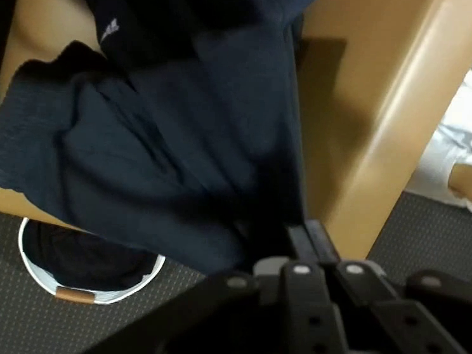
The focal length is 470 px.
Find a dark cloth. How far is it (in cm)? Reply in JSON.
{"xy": [89, 263], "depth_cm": 133.5}
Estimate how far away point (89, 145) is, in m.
0.179
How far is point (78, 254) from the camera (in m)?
1.317
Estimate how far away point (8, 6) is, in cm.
131.0
